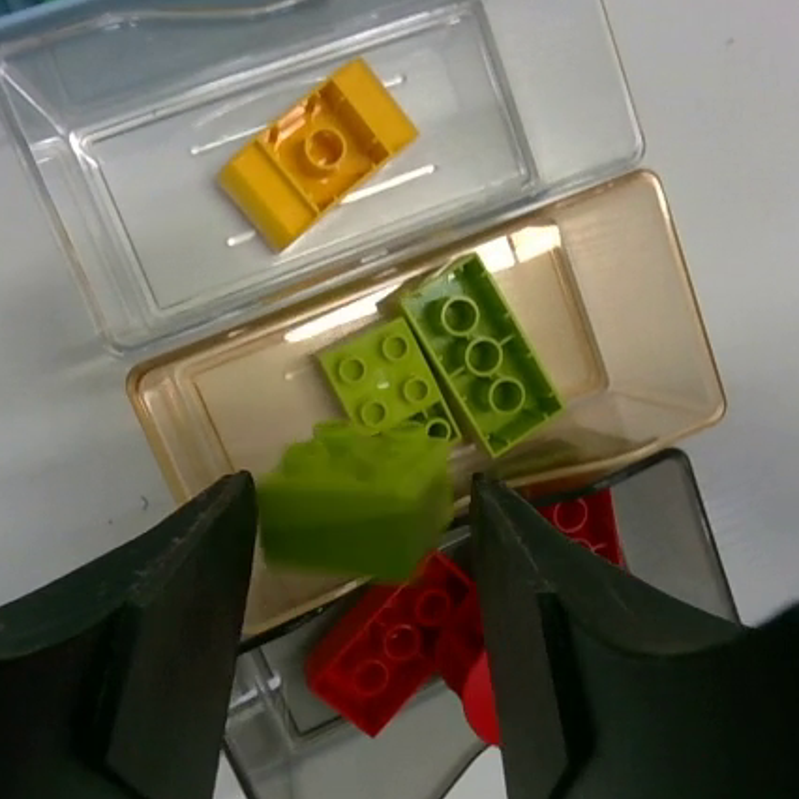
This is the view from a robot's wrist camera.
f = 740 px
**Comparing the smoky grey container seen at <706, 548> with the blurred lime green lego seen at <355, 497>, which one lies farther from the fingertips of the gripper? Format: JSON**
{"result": "smoky grey container"}

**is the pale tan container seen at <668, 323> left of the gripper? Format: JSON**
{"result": false}

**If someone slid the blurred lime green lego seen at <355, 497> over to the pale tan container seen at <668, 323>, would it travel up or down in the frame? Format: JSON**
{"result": "up"}

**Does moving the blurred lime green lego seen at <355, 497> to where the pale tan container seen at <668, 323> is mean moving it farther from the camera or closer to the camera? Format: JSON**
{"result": "farther"}

